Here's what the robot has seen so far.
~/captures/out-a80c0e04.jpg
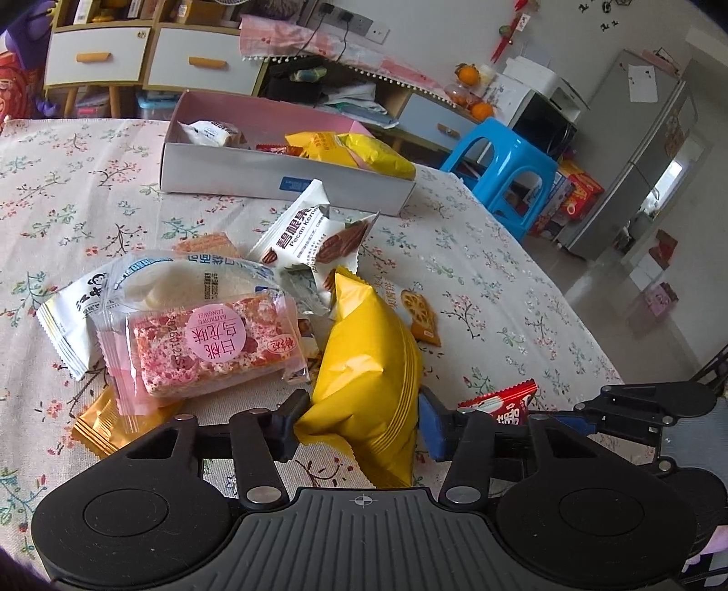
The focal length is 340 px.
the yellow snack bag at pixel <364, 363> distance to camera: 0.141 metres
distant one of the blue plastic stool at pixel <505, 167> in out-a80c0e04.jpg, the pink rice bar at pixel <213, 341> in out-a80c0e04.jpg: the blue plastic stool
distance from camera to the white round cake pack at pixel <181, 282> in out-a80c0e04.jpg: 0.152 metres
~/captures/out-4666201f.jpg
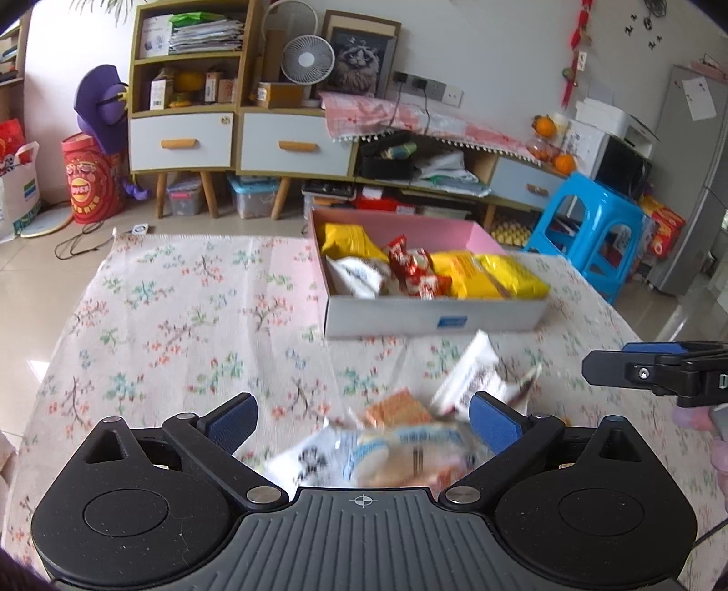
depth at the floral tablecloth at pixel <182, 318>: 0.295 metres
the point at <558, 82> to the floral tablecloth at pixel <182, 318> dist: 1.776 metres
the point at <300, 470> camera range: 0.193 metres
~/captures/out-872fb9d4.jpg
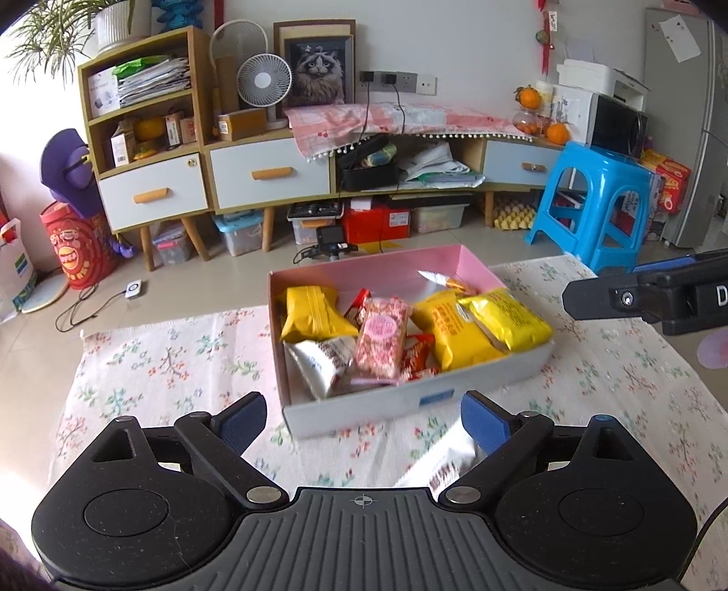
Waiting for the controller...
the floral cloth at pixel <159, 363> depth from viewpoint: 0.328 metres
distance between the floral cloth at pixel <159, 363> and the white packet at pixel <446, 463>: 0.313 metres
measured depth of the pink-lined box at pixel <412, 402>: 0.272 metres
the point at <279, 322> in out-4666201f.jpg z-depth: 0.318 metres
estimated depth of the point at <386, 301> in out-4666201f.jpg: 0.296 metres
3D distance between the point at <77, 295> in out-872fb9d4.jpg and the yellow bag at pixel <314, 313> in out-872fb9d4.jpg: 1.242 metres
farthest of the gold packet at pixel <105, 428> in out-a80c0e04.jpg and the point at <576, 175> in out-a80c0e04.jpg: the point at <576, 175> in out-a80c0e04.jpg
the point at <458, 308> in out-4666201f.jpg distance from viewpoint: 0.318 metres
